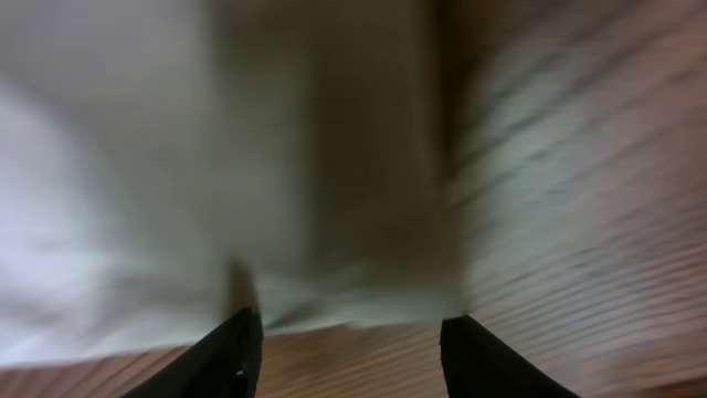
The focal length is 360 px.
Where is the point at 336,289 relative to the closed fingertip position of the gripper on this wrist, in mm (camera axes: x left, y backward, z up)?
(4, -4, 10)

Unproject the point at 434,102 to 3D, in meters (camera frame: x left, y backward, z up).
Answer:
(-0.017, -0.070, 0.019)

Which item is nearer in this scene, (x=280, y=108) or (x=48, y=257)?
(x=280, y=108)

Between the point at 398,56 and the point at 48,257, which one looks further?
the point at 48,257

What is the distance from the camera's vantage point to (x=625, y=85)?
2.71 inches

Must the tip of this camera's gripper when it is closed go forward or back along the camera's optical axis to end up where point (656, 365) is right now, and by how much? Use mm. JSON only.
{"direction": "forward", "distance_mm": 19}

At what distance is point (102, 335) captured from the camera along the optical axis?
0.11 meters

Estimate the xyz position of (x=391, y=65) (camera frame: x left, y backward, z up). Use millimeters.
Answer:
(-8, -67, 25)

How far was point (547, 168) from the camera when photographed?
0.262 feet

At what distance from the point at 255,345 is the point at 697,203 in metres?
0.11

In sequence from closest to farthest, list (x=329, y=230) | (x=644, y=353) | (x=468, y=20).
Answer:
(x=468, y=20)
(x=329, y=230)
(x=644, y=353)

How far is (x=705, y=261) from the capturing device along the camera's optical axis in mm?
90

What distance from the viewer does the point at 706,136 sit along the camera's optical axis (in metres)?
0.07

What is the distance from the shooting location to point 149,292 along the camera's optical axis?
10.0 cm

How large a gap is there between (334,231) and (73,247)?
6.8 cm

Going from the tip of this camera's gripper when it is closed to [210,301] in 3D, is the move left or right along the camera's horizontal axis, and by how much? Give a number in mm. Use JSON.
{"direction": "left", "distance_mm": 39}

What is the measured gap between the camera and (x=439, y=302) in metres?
0.10

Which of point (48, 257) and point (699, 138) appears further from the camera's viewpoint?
point (48, 257)

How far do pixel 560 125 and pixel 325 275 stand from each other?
0.07 metres

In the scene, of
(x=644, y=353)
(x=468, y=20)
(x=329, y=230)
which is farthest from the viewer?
(x=644, y=353)

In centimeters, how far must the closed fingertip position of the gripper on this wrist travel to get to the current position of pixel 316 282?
1.5

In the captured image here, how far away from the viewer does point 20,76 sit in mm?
69

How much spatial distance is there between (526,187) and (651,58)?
0.03m

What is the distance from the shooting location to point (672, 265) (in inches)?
3.61

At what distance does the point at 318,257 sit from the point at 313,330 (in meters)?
0.03

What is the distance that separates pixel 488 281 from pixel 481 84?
0.06m

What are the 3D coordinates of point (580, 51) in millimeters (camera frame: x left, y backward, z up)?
(-43, -66, 27)
